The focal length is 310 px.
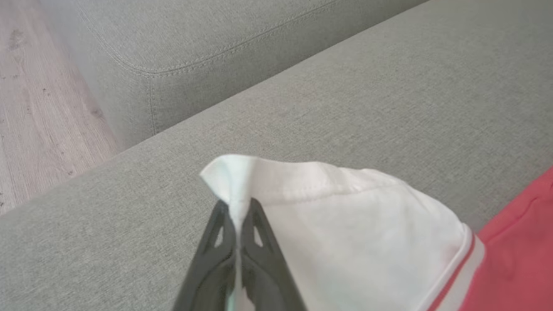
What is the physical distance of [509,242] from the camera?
0.560 ft

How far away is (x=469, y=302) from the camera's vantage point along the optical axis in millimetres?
151

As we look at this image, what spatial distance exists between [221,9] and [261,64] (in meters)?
0.084

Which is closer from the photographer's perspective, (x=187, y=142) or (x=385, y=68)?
(x=187, y=142)

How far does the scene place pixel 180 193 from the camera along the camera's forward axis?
0.198m

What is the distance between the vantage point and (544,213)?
0.184 metres

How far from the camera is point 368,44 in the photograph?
0.322 meters

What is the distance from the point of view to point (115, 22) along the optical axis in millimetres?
391

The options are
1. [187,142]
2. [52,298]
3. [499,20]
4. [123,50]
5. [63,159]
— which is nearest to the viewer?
[52,298]

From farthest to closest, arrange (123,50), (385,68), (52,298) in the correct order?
(123,50), (385,68), (52,298)

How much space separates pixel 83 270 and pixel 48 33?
3.817ft

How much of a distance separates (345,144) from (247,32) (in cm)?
23.5

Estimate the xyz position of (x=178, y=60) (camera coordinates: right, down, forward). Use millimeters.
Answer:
(-115, -111, 356)

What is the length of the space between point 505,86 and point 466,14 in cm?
12.9

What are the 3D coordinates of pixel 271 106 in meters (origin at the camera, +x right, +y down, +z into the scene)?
(-0.005, -0.040, 0.260)

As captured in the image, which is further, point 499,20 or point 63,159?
point 63,159

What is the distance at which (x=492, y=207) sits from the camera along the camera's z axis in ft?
0.619

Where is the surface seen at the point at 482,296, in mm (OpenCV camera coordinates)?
(101, 69, 154)

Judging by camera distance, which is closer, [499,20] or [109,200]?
[109,200]

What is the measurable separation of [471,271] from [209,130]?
0.190 meters

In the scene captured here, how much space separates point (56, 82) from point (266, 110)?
87.0cm

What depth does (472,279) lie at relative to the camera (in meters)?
0.157

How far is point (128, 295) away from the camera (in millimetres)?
153
